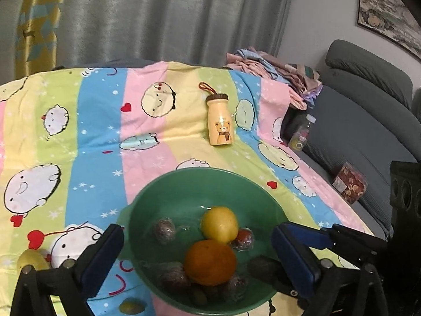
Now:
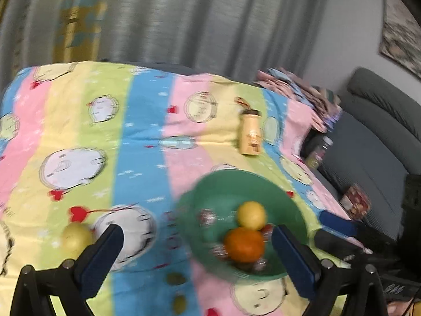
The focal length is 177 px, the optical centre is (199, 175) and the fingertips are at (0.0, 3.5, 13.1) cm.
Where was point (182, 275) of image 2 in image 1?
[141, 302]
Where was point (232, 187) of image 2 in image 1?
[193, 189]
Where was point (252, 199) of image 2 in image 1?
[220, 200]
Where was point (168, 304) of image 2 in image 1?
out of view
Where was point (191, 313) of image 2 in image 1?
out of view
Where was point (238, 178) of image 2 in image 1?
[199, 177]
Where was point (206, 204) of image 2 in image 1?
[164, 214]
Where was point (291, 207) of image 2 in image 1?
[269, 204]
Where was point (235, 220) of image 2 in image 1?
[200, 230]
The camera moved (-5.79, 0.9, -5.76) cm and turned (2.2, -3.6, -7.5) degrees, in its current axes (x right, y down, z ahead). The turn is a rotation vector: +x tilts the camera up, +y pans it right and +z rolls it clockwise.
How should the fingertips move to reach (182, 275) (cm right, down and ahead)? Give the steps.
In image 1: (141, 302)
Lens distortion: too large to triangulate
Depth by eye ≈ 22.7 cm
Right of the camera ≈ -2.5 cm
Down from the camera ≈ 14.6 cm
Offset = (right, down, depth) − fingertips = (-2.5, 14.6, 22.7) − (0.0, 3.5, 13.1) = (-2.5, 11.1, 9.6) cm
Would the fingertips close on that exact spot? no
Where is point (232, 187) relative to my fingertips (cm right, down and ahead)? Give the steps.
In image 1: (193, 189)
Lens distortion: small
With the camera's turn undone = (193, 189) rotated by (-2.2, 3.6, 7.5) degrees = (202, 196)
Disparity in x = 202 − 232 = -30 px
Pixels from centre = 202 − 199 = 3 px
Depth = (focal length × move right − pixels from centre × move ahead) ÷ disparity = (177 × (-5.79) − 3 × (-5.76)) ÷ (-30) = (-1024.83 − (-17.28)) ÷ (-30) = -1007.55 ÷ (-30) = 33.6 cm
Right of the camera ≈ 6.2 cm
Down from the camera ≈ 2.4 cm
Offset = (right, down, depth) − fingertips = (6.2, 2.4, 33.6) − (0.0, 3.5, 13.1) = (6.2, -1.1, 20.5) cm
Would the fingertips close on that exact spot? no
